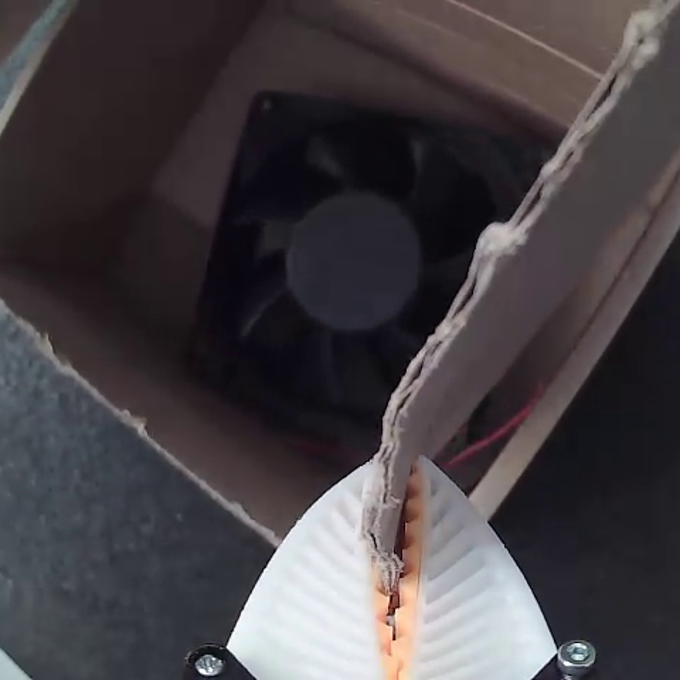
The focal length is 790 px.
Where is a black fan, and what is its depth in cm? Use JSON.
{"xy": [356, 218], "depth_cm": 22.4}
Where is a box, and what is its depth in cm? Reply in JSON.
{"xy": [82, 218], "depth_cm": 25.0}
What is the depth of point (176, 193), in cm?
27.3
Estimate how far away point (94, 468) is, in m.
0.287
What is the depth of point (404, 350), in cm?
22.9
